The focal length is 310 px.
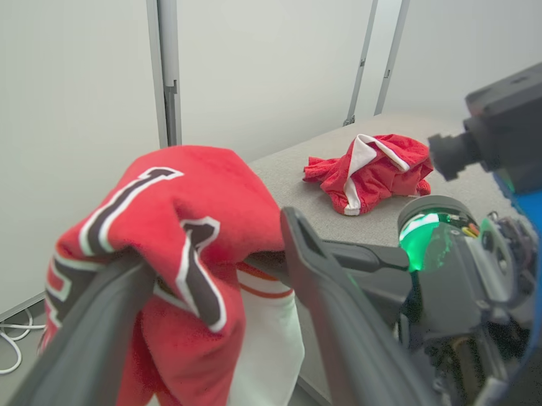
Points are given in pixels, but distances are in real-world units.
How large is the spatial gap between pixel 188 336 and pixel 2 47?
2.059 ft

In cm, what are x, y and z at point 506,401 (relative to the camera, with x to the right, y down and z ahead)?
(6.4, 5.4, 8.7)

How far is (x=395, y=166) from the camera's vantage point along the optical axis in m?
0.485

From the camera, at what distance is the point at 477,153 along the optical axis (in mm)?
103

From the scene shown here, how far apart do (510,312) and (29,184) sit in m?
0.719

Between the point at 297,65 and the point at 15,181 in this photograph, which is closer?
the point at 15,181

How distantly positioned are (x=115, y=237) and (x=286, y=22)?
3.567ft

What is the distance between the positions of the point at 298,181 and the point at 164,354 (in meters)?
0.532

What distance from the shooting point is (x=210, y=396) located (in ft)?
0.309

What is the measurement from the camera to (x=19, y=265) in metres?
0.589

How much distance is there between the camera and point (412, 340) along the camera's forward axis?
12.3 centimetres

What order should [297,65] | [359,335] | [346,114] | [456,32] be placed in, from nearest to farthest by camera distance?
1. [359,335]
2. [297,65]
3. [456,32]
4. [346,114]

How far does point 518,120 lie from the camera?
9.2 cm

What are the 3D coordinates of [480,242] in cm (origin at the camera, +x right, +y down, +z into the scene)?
(9.3, 1.7, 14.6)

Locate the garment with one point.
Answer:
(183, 209)

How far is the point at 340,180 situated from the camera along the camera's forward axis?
0.495 m

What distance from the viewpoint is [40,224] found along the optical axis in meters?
0.594

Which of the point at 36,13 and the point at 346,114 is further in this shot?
the point at 346,114
